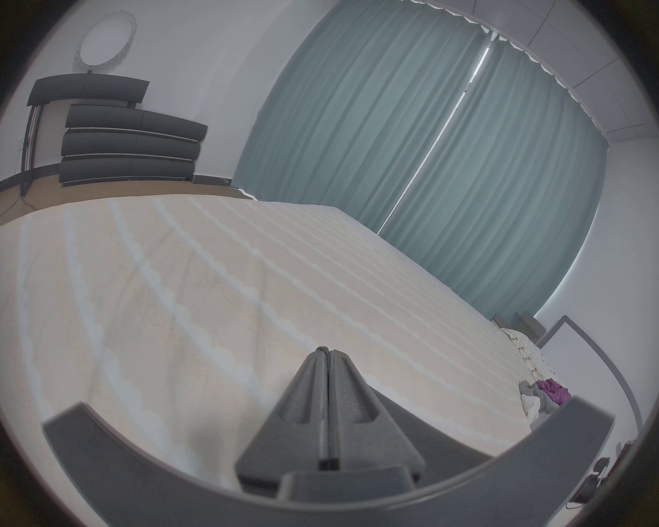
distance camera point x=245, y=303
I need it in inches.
Roughly 7.1 in from the viewpoint.

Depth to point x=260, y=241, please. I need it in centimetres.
Its depth is about 30.6 cm.

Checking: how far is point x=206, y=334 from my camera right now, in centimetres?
It's 12.9 cm away.

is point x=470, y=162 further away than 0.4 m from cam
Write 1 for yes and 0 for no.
1

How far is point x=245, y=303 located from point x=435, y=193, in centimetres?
That's roughly 141.1 cm.

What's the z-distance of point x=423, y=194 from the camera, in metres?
The camera is 1.171 m from point x=423, y=194.

